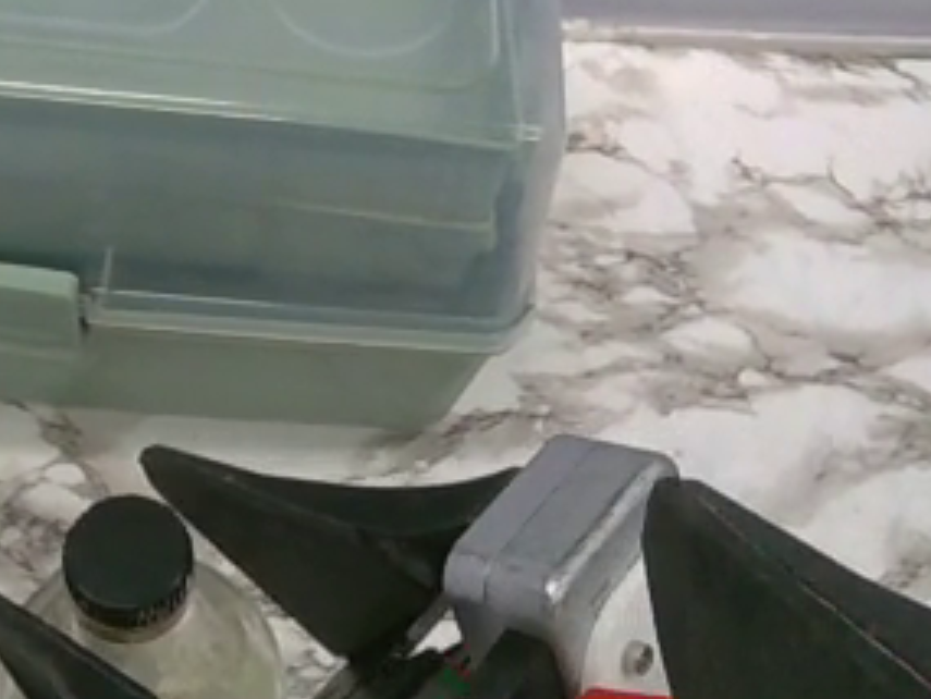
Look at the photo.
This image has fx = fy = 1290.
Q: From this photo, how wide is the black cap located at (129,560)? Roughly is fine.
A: Close to 1 in.
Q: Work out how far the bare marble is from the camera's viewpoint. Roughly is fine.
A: Close to 26 in.
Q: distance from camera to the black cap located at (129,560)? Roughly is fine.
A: 11 in from the camera.
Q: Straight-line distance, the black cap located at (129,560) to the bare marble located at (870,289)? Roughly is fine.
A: My estimate is 20 in.
